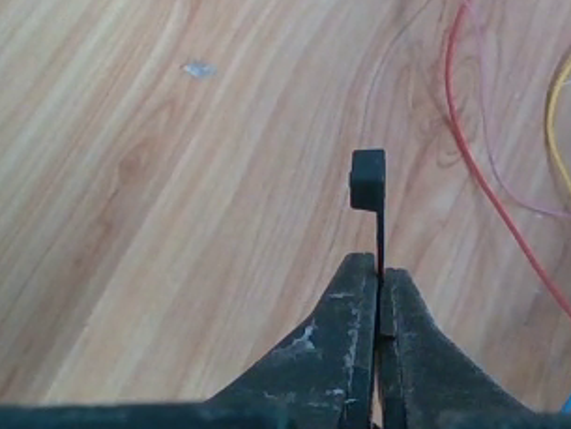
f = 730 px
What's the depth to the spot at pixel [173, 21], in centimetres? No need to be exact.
22 cm

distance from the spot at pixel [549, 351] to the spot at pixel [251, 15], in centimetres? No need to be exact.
15 cm

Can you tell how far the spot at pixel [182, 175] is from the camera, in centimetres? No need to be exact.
21 cm

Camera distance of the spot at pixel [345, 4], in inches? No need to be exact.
10 in

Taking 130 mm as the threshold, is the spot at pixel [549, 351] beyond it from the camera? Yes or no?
Yes

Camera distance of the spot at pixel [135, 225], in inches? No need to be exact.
8 in

